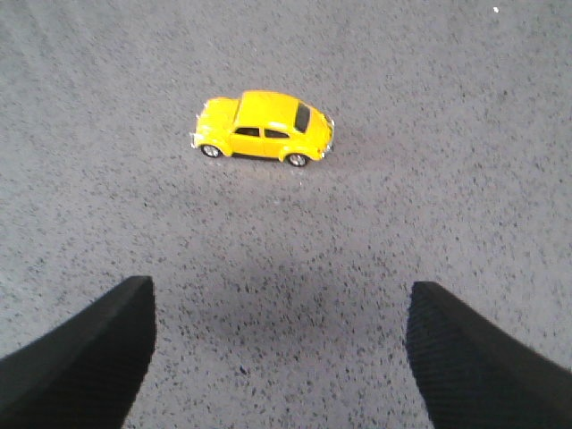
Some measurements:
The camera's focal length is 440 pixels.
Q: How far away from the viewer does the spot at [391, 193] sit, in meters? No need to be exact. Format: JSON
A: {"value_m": 0.32}
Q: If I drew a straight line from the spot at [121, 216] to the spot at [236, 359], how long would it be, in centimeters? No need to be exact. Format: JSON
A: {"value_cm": 14}
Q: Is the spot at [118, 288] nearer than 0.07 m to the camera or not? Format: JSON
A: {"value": false}
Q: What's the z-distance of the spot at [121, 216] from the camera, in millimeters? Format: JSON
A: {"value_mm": 329}
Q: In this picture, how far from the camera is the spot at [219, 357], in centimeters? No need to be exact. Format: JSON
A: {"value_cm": 27}
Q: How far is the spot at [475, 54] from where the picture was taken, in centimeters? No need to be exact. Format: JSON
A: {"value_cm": 39}
